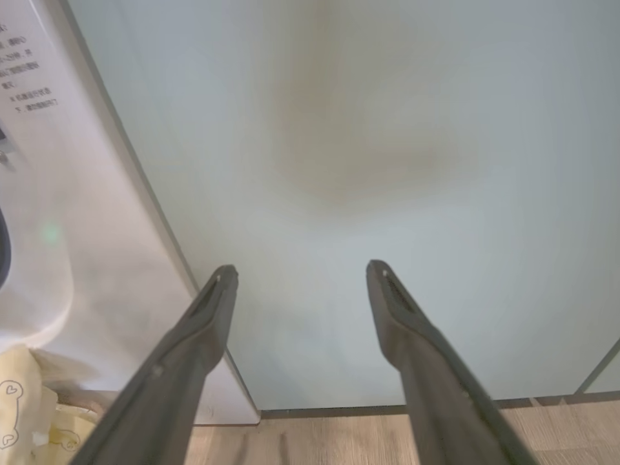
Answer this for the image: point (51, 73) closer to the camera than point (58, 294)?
yes
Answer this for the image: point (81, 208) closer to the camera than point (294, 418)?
yes
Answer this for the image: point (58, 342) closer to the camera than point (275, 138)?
no
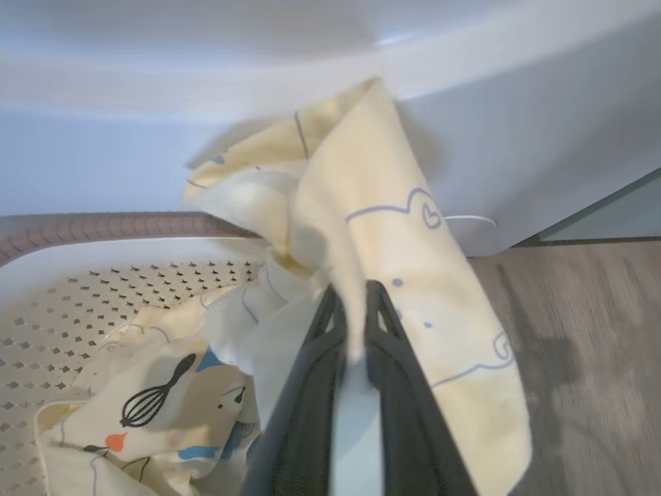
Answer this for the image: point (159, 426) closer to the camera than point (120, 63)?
no
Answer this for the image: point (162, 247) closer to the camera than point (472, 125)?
no
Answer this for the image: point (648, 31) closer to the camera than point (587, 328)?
yes
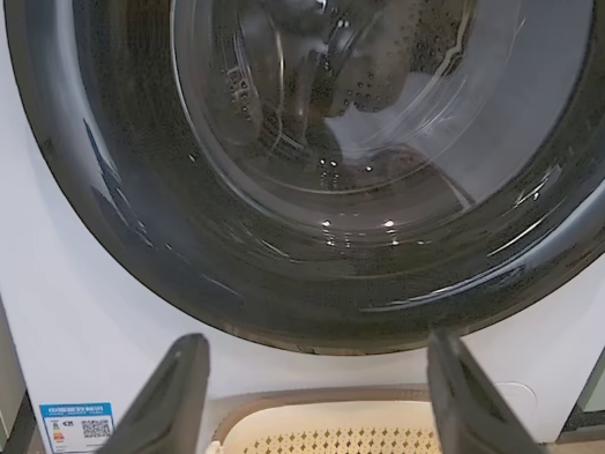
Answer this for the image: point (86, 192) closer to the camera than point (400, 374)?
yes
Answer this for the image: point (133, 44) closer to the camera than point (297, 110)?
yes
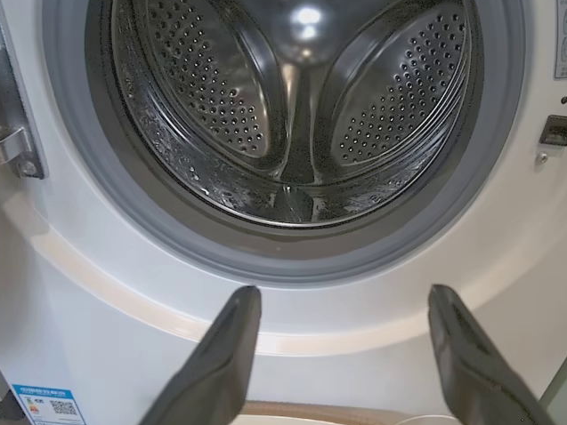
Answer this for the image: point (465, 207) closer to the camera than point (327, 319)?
yes
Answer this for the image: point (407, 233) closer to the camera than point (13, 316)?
yes
